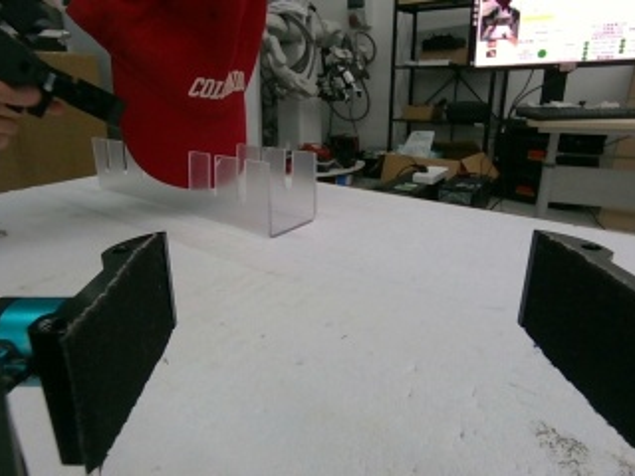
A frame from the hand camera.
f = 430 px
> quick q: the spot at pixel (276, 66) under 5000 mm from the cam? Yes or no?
yes
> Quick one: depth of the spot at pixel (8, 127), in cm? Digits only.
34.3
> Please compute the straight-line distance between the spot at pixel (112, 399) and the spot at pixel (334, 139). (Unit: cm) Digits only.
347.0
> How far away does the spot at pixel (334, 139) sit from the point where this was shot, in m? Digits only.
3.441
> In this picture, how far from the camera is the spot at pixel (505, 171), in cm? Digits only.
272.4
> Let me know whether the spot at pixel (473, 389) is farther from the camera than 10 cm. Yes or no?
yes
